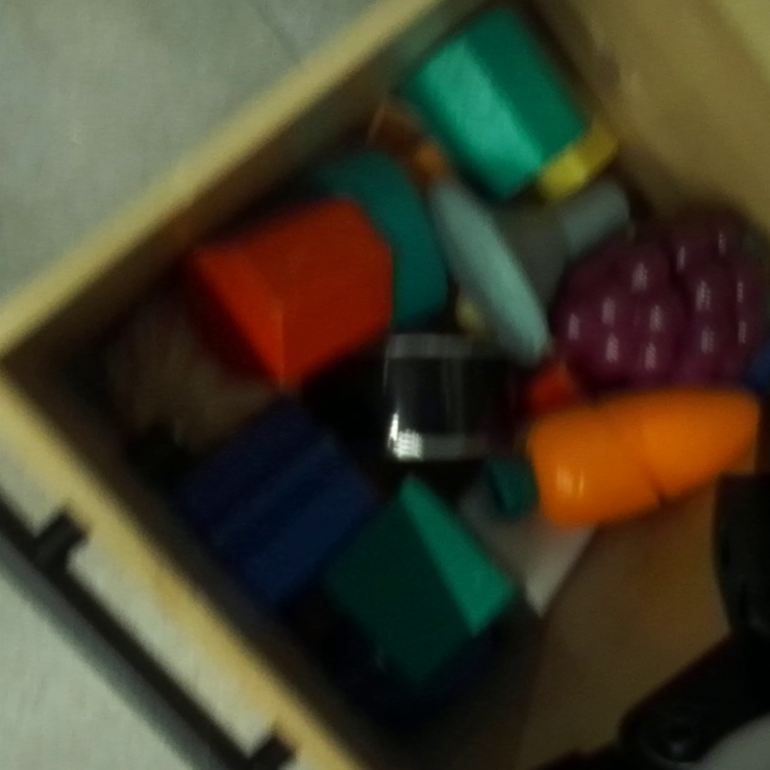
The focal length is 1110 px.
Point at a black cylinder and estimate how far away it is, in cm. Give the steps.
Pixel: (445, 398)
Edges: (383, 399), (520, 399)
Span in the image = 520 - 383 = 137 px
Actual span ≈ 4.1 cm
Distance from the camera = focal length · actual span / span in the image = 1110 · 4.1 / 137 = 33.2 cm
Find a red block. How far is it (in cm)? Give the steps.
Pixel: (294, 291)
Edges: (204, 334), (390, 255)
Span in the image = √((390 - 204)² + (334 - 255)²) = 202 px
Actual span ≈ 5.3 cm
Distance from the camera = focal length · actual span / span in the image = 1110 · 5.3 / 202 = 29.1 cm
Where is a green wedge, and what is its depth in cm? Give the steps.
Pixel: (418, 582)
Edges: (362, 528), (470, 642)
Span in the image = √((470 - 362)² + (642 - 528)²) = 157 px
Actual span ≈ 4.2 cm
Distance from the camera = focal length · actual span / span in the image = 1110 · 4.2 / 157 = 29.7 cm
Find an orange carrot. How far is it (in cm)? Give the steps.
Pixel: (649, 451)
Edges: (633, 392), (659, 506)
Span in the image = √((659 - 633)² + (506 - 392)²) = 117 px
Actual span ≈ 3.4 cm
Distance from the camera = focal length · actual span / span in the image = 1110 · 3.4 / 117 = 32.3 cm
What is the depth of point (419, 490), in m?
0.297
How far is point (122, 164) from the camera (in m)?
0.343
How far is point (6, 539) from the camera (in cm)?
26.5
